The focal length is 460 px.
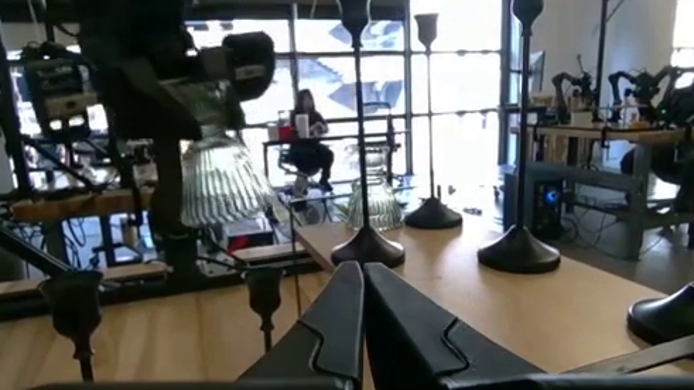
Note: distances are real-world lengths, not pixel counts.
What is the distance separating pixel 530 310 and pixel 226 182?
0.739ft

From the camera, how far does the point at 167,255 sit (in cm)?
75.1

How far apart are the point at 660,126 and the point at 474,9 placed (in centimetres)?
195.4

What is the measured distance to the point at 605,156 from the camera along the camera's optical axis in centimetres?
354.4

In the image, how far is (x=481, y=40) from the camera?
4.44 metres

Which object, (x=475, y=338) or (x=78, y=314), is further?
(x=78, y=314)

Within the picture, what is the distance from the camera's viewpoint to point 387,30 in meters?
4.37

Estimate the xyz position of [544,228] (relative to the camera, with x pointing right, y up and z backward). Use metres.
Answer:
(1.513, -0.256, -3.568)

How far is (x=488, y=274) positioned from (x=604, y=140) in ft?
10.74

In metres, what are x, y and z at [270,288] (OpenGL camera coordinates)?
(-0.056, -0.069, -0.333)

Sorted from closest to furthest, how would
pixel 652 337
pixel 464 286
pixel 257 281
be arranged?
pixel 652 337
pixel 257 281
pixel 464 286

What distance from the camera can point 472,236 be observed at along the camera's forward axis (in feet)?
1.61

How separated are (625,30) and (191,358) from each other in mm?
4217

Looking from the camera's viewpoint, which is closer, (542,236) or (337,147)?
(542,236)

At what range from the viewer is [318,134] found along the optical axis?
431.7 centimetres

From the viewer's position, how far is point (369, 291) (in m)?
0.09

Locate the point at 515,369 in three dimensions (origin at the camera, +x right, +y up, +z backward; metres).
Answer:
(0.022, -0.023, -0.060)

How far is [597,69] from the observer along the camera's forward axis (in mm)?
3815

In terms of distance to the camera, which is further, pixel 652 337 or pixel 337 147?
pixel 337 147

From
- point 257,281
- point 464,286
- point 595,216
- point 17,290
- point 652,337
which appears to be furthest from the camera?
point 595,216

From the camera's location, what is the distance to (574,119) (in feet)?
12.06

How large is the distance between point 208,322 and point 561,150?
3616 millimetres

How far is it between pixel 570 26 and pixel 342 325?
4.43 m
